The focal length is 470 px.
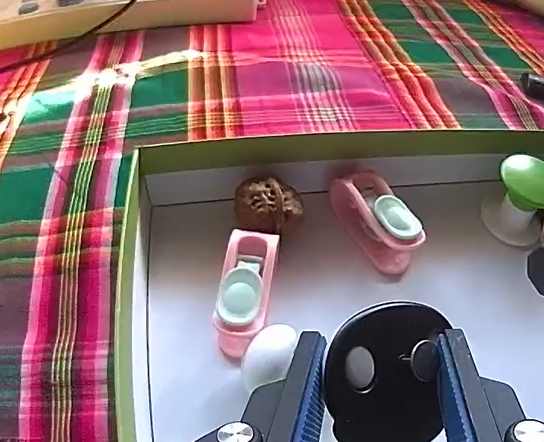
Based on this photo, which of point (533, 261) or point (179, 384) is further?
point (179, 384)

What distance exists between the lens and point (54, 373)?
158 millimetres

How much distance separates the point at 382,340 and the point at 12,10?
1.272ft

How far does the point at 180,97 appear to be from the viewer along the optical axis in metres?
0.270

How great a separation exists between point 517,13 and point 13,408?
0.524 m

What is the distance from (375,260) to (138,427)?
11.4cm

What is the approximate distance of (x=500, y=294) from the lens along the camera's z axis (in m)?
0.180

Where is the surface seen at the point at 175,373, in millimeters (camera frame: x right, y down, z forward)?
(-36, 53, 159)

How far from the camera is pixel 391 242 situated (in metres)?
0.174

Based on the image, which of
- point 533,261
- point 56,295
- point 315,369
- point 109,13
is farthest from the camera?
point 109,13

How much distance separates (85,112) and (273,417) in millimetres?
234

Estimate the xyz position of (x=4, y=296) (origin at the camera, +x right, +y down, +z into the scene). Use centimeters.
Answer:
(-12.1, 3.1, 18.1)

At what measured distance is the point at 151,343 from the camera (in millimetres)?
166

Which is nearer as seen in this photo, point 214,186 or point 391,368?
point 391,368

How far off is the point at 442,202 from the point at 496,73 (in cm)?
16.8

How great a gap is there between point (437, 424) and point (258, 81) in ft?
0.748

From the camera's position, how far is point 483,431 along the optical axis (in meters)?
0.072

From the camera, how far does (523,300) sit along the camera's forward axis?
0.583 ft

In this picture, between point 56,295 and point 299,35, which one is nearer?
point 56,295

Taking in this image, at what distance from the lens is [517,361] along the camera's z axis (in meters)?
0.159

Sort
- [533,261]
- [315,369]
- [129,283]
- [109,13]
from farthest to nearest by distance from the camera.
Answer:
1. [109,13]
2. [129,283]
3. [533,261]
4. [315,369]

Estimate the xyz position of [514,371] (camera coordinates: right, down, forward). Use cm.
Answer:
(9.2, 5.9, 15.7)

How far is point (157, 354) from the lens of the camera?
163mm
